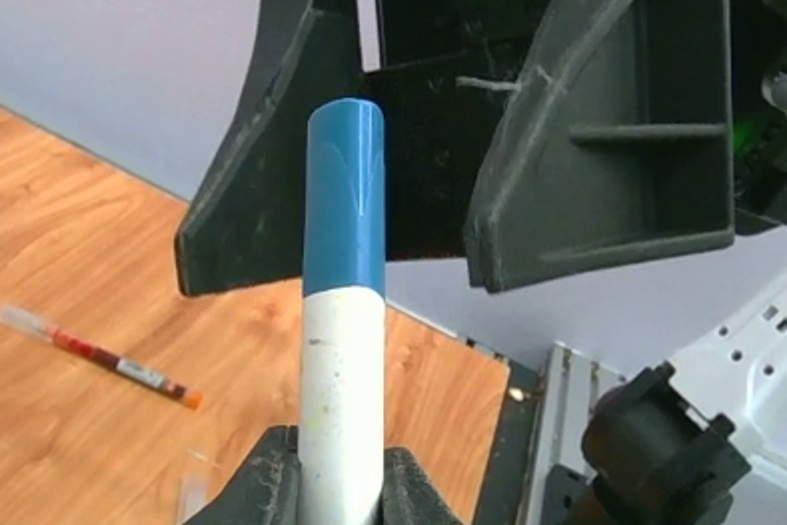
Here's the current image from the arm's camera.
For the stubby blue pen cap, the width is 1.2 centimetres.
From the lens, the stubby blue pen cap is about 13.2 centimetres away.
